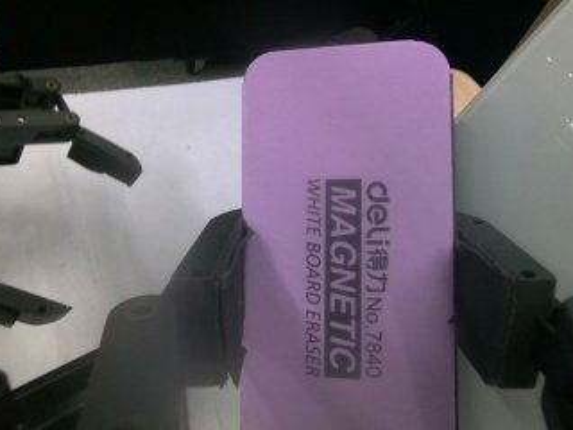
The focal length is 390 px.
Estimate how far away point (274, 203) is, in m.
0.084
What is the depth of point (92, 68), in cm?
120.2
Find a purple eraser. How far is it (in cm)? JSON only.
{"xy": [350, 335], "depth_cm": 8.0}
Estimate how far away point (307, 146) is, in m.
0.084
